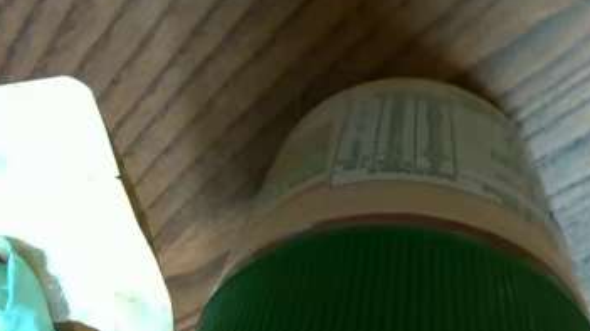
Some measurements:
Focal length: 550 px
Does the camera see point <42, 256> at a greater distance than point <261, 51>? Return a boolean.
True

Does point <400, 318> lie beyond 1.2 inches of the camera? Return a boolean.
True

Please tell me the depth of point <516, 194> as seen from the camera.
About 3.5 inches.

In terms of distance from the camera, by what margin does point <34, 83> exceed point <491, 9>?
Roughly 1.3 inches.

Is distance camera to point <42, 118> smaller than 4 inches? Return a boolean.
False

If I drew a straight line from point <34, 83> to point <261, 51>, how long would it be?
~2.3 inches

I need the actual distance from point <400, 318> to point <42, 118>, not the on-screen one.
Around 4.7 inches, point to point.

